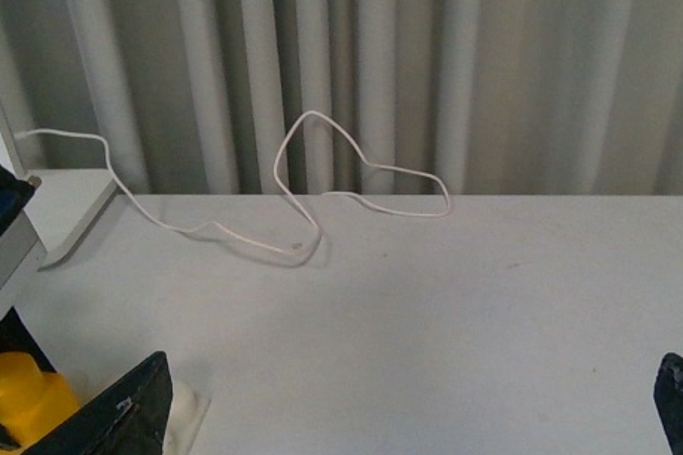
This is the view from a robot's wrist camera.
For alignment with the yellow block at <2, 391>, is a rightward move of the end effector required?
No.
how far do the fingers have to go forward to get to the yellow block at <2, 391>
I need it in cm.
That'd be 11.3 cm.
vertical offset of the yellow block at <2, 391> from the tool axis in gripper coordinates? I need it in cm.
It's 12.0 cm down in the gripper's frame.
